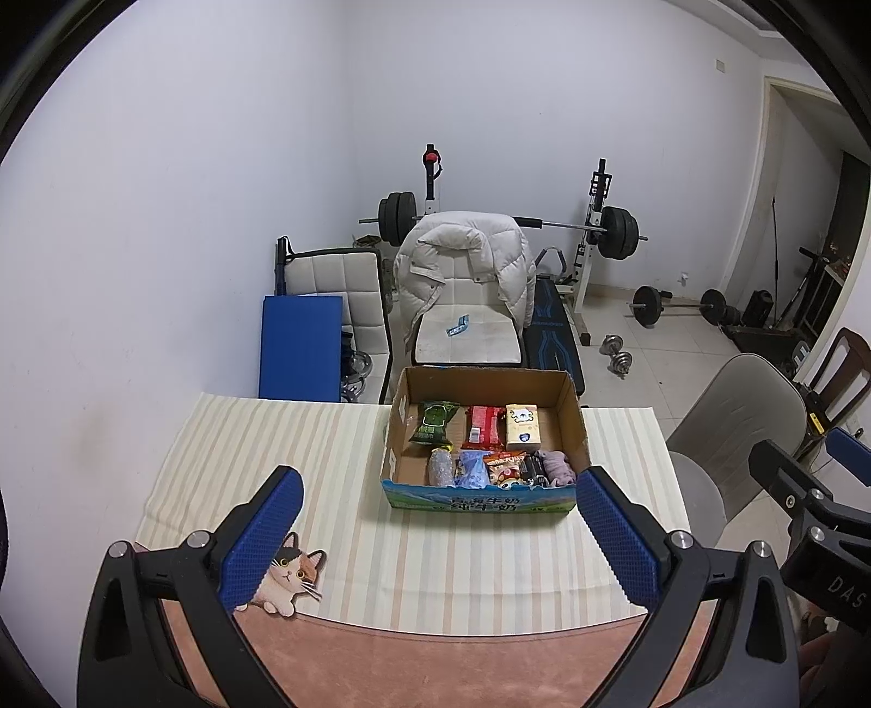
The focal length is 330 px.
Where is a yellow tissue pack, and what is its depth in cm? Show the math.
Position in the image: (522, 427)
Endpoints: (505, 427), (539, 427)
Size in pixels = 539 − 505 = 34 px
Physical size ≈ 6.6 cm
Distance from the camera = focal length × physical size ÷ size in pixels = 330 × 6.6 ÷ 34 = 64.1 cm
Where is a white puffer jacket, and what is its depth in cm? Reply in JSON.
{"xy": [513, 262], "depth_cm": 133.4}
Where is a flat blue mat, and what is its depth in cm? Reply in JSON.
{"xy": [299, 346], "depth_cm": 109.3}
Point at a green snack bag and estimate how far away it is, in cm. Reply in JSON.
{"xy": [434, 422], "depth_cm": 62.9}
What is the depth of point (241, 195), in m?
0.802
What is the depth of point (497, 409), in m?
0.670
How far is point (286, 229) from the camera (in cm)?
112.0
